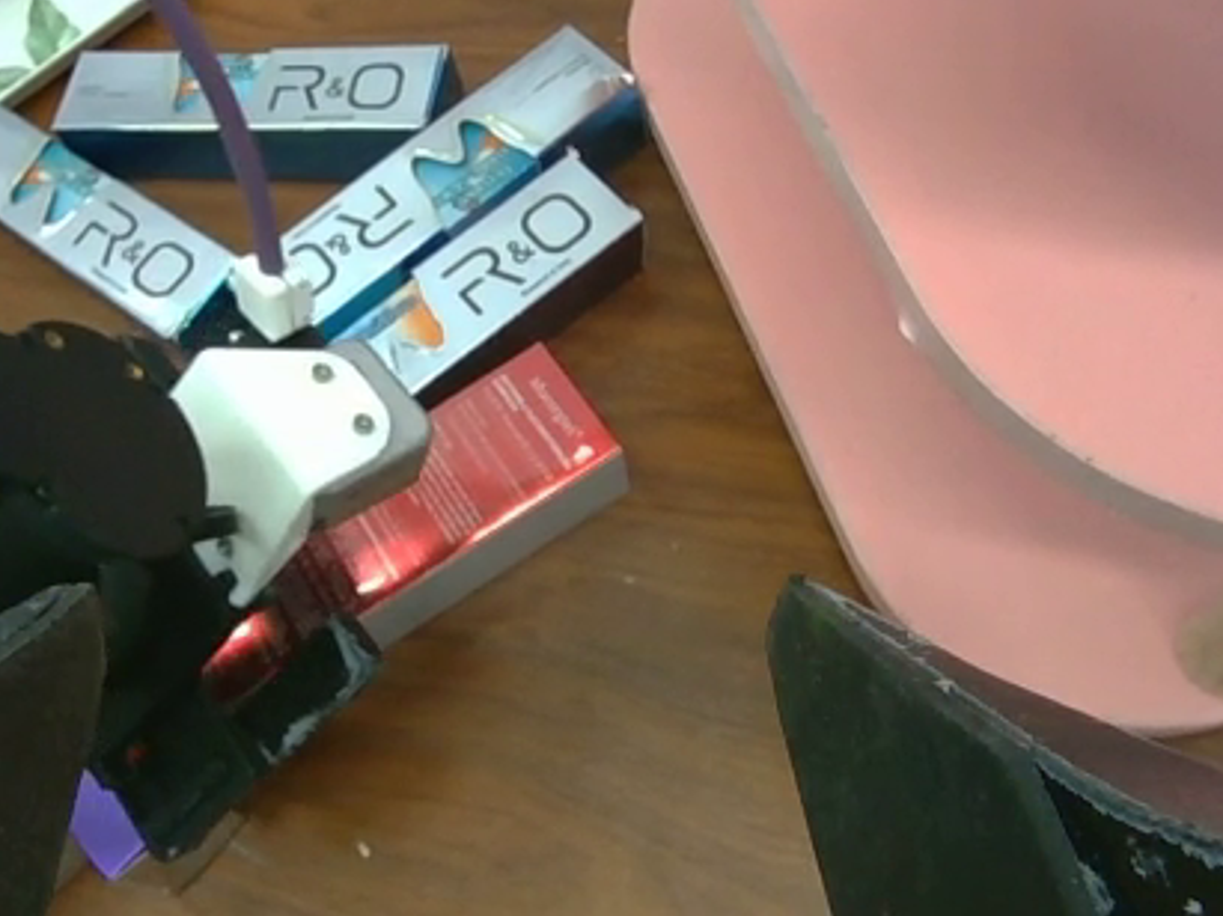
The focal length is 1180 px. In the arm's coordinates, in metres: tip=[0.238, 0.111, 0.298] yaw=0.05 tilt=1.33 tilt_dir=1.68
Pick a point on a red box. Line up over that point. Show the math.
Red box: pixel (522, 462)
Going straight down, the gripper lands at: (629, 871)
Gap right in the picture ≈ -0.026 m
Gap up in the picture ≈ 0.138 m
Picture right, in the arm's axes = (cos(yaw), sin(yaw)) = (cos(0.05), sin(0.05)) = (0.999, 0.050)
Picture up, in the arm's axes = (-sin(yaw), cos(yaw)) = (-0.050, 0.999)
Move = gap right · picture right + gap up · picture up = -0.026 · (0.999, 0.050) + 0.138 · (-0.050, 0.999) = (-0.033, 0.137) m
Target = tip + move = (0.238, 0.111) + (-0.033, 0.137) = (0.205, 0.248) m
Length of the move = √((-0.033)² + 0.137²) = 0.141 m
Already lined up (within 0.02 m)? 0.141 ≥ 0.02, so no
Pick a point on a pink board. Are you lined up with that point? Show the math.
Pink board: pixel (971, 542)
Going straight down, the gripper lands at: (629, 871)
Gap right in the picture ≈ 0.124 m
Gap up in the picture ≈ 0.099 m
Picture right, in the arm's axes = (cos(yaw), sin(yaw)) = (cos(0.05), sin(0.05)) = (0.999, 0.050)
Picture up, in the arm's axes = (-sin(yaw), cos(yaw)) = (-0.050, 0.999)
Move = gap right · picture right + gap up · picture up = 0.124 · (0.999, 0.050) + 0.099 · (-0.050, 0.999) = (0.119, 0.105) m
Target = tip + move = (0.238, 0.111) + (0.119, 0.105) = (0.357, 0.216) m
Length of the move = √(0.119² + 0.105²) = 0.159 m
Lined up (within 0.02 m)? 0.159 ≥ 0.02, so no
